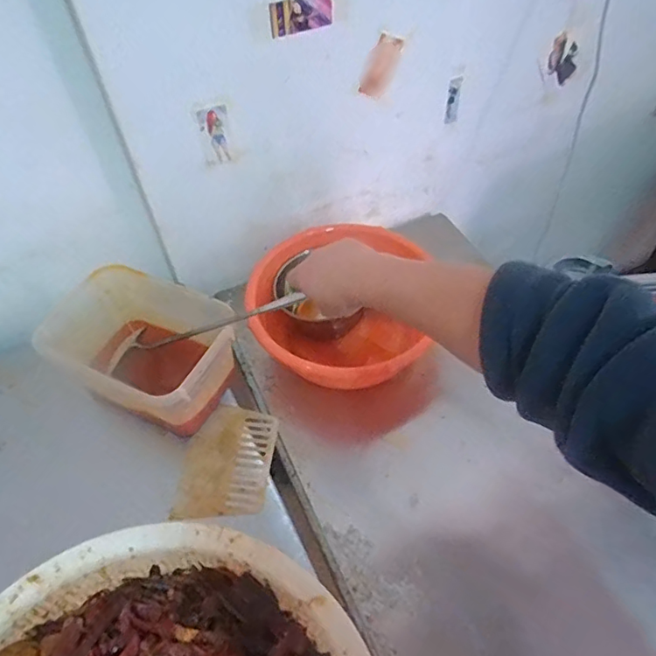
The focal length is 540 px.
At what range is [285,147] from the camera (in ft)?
2.595

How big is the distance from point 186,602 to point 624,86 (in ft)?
3.693

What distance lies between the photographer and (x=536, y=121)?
41.27 inches

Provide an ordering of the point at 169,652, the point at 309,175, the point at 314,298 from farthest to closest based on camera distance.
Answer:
the point at 309,175 > the point at 314,298 > the point at 169,652

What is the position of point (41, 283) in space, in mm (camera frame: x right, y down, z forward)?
(-442, -68, 840)

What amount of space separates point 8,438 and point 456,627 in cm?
62.1

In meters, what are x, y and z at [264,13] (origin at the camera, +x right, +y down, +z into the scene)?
(-0.074, -0.369, 0.639)

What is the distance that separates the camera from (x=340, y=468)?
738mm

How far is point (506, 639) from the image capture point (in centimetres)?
60.2

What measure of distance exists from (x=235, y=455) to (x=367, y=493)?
0.590 ft

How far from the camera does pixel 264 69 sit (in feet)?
2.264

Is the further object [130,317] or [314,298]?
[130,317]

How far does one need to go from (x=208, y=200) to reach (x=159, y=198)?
0.234ft

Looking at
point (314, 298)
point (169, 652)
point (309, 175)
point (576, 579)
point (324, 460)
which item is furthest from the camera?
point (309, 175)

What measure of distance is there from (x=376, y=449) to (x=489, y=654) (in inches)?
10.69

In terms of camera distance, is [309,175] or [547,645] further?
[309,175]

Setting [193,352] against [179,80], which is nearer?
[179,80]

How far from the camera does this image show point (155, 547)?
1.521 feet

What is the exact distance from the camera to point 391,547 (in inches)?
26.35

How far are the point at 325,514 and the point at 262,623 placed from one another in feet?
0.835

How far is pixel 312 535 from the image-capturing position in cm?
70.3

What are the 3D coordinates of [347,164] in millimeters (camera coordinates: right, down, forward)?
(31, -259, 865)

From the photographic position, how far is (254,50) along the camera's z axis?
0.669 metres
